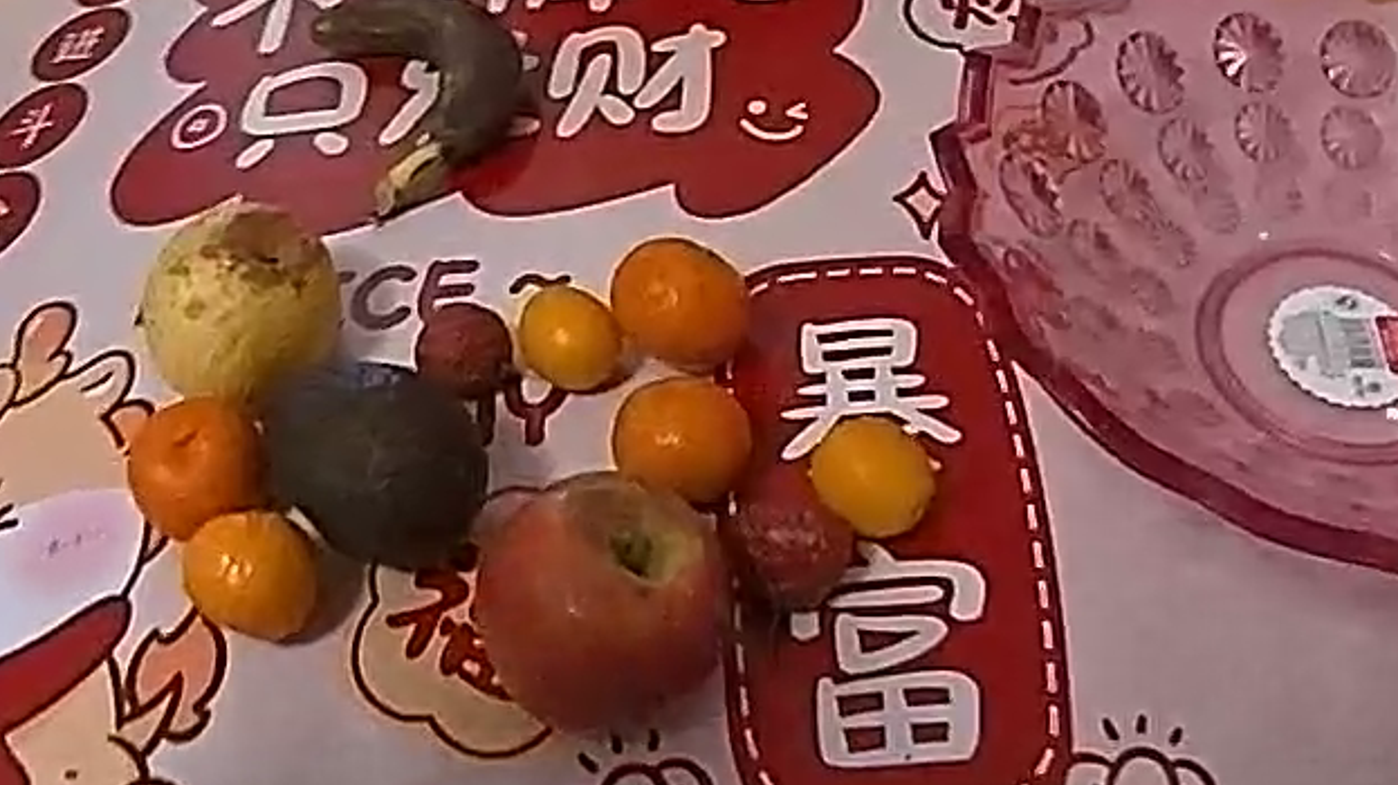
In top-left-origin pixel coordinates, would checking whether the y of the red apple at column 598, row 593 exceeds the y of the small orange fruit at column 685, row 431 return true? yes
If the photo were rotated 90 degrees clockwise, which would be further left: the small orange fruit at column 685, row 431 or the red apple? the red apple
